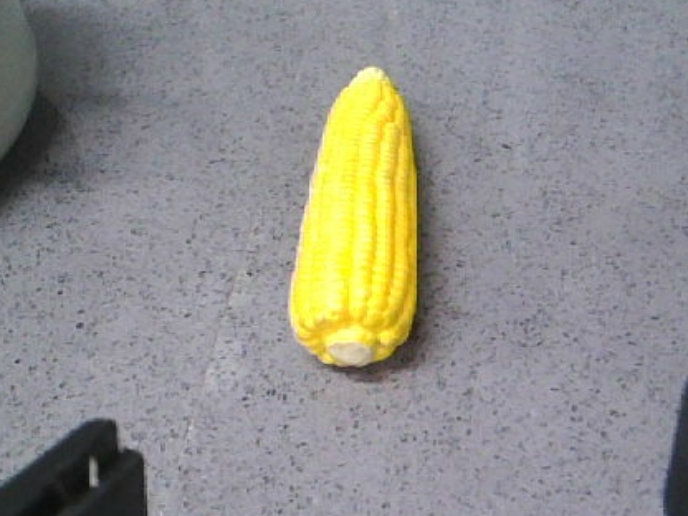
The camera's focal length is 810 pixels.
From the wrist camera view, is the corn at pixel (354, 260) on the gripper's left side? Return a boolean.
True
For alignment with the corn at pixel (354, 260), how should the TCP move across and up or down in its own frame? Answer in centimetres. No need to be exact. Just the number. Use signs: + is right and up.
(-2, -5)
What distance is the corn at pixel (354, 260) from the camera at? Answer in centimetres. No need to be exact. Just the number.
32
